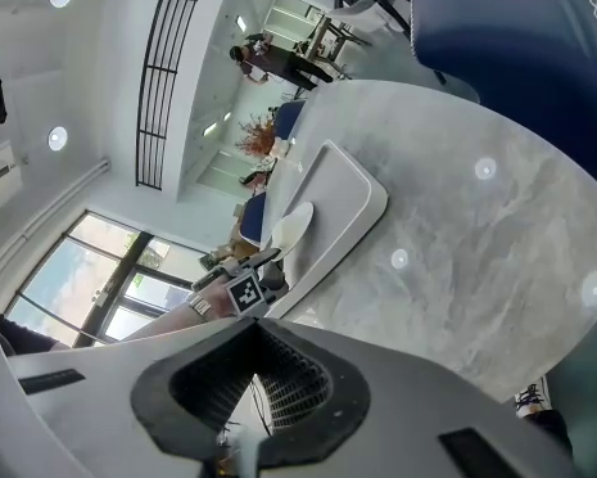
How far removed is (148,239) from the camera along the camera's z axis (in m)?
3.463

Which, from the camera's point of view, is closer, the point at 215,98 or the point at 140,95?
the point at 140,95

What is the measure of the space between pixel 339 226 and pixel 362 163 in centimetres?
11.4

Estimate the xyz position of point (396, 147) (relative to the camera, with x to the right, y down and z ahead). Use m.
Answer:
(0.141, -0.124, 0.252)

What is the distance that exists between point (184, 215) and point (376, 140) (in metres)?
4.813

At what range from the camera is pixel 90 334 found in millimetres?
1865

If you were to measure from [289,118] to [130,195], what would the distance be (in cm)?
474.6

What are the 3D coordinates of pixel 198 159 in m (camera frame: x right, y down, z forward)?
(-2.935, -2.382, 5.018)

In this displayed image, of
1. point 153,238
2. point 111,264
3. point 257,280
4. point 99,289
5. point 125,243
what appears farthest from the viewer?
point 153,238

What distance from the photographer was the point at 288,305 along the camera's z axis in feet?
1.238

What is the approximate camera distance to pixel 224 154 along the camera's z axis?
20.414ft

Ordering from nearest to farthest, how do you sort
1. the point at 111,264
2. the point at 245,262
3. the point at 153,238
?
the point at 245,262
the point at 111,264
the point at 153,238

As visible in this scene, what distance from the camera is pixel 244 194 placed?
18.961ft

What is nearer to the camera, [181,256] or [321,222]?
[321,222]

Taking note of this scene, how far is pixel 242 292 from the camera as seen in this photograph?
0.313 meters

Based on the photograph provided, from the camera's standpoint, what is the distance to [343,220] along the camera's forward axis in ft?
1.009

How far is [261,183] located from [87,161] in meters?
5.060

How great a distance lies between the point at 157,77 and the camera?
2.413m

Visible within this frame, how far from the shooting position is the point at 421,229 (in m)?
0.193

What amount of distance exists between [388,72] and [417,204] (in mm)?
1962

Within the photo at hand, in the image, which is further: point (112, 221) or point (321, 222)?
point (112, 221)

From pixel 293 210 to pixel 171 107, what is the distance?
428.5 cm

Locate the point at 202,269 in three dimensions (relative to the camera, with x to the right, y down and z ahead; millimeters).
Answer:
(-2042, 682, 3831)
